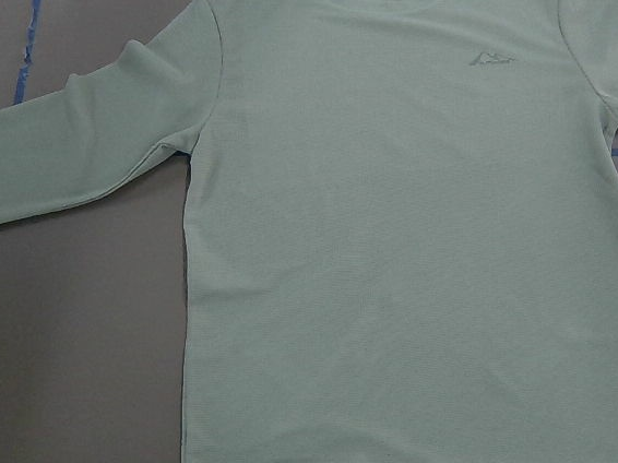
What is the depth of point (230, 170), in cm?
88.8
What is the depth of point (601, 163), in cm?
87.8
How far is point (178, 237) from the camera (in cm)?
85.8
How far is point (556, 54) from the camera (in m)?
0.94
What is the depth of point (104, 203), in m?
0.87
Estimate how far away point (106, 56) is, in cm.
93.9
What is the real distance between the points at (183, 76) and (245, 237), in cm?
22.2
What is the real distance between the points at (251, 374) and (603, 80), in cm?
54.5
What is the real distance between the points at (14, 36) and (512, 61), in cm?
61.6
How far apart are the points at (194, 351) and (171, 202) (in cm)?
18.1
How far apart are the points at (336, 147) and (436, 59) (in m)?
0.17
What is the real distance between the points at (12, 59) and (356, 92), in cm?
42.4
